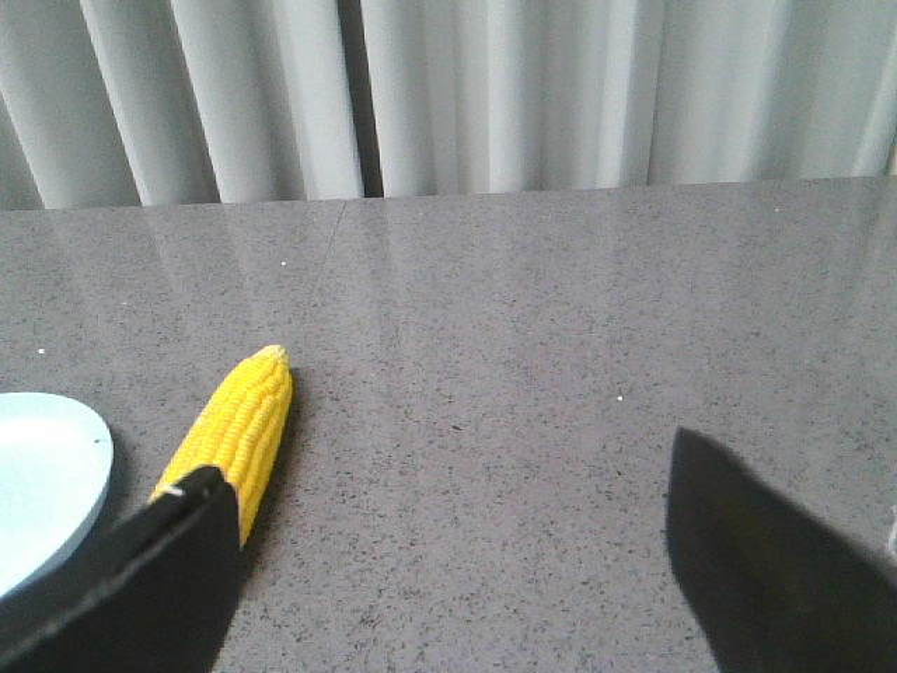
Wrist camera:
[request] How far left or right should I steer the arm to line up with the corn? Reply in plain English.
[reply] 4.6 inches to the left to line up with the corn.
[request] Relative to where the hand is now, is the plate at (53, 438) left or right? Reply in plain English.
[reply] The answer is left.
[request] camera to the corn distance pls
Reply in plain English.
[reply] Estimated at 14.5 inches.
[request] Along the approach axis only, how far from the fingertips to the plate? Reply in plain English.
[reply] 11.0 inches more.
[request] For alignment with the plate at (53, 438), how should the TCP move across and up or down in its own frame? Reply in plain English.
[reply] The alignment correction needed for the plate at (53, 438) in the gripper frame is 9.7 inches to the left and 5.9 inches down.
